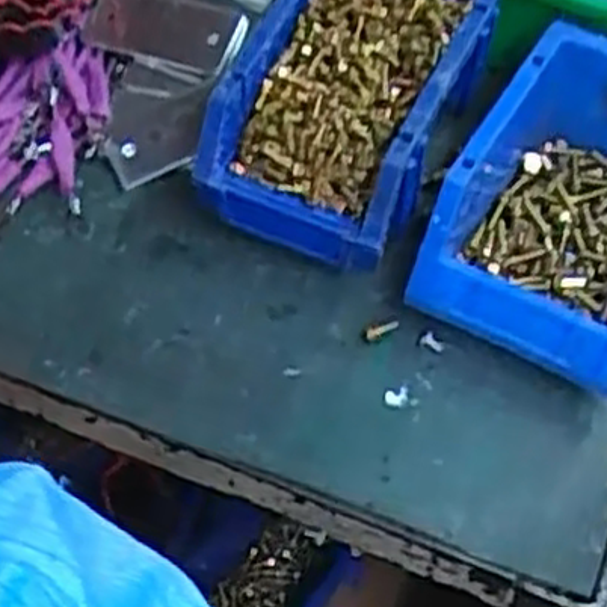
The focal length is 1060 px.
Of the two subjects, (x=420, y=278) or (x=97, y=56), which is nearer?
(x=420, y=278)

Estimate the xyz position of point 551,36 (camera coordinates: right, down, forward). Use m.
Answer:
(0.126, -0.135, 0.539)

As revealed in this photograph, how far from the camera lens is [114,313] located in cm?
51.9

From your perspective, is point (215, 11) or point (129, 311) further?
point (215, 11)

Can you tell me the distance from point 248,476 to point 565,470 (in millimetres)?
144

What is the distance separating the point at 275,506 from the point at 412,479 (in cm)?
6.4

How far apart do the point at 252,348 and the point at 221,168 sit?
0.293ft

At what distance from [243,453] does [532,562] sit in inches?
5.29

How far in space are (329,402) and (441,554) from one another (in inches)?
3.50

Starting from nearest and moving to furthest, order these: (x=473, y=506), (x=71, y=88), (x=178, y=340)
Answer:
1. (x=473, y=506)
2. (x=178, y=340)
3. (x=71, y=88)

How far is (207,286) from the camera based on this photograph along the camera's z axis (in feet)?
1.78

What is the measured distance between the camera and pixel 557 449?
1.599 feet

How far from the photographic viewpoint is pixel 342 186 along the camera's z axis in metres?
0.51

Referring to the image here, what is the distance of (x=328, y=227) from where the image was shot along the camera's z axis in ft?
1.68

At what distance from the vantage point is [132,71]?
59.9 centimetres

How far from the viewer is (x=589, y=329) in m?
0.47

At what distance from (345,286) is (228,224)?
6.6 centimetres

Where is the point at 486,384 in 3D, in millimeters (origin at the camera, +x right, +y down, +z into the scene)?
(87, 38, 502)

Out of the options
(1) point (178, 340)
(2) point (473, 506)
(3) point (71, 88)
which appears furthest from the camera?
(3) point (71, 88)

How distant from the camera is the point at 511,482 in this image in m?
0.47

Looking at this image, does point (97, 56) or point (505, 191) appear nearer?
point (505, 191)

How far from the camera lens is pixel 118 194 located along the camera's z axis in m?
0.56

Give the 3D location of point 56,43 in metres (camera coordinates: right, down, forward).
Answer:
(-0.139, -0.146, 0.602)
